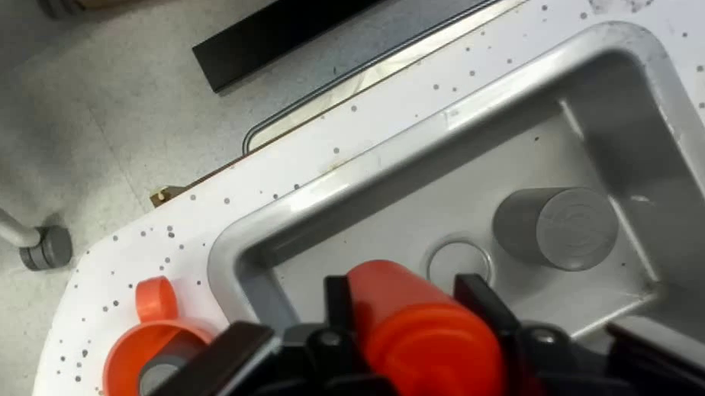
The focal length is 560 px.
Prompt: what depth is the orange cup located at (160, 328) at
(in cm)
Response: It's 25.5 centimeters away.

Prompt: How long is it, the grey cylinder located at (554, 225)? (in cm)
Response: around 7.1 centimeters

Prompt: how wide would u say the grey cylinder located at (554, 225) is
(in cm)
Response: 4.1 centimeters, roughly.

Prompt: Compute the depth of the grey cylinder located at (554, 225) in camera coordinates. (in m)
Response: The camera is 0.288 meters from the grey cylinder located at (554, 225).

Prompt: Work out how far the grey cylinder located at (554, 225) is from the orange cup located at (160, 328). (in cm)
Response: Approximately 20.2 centimeters.

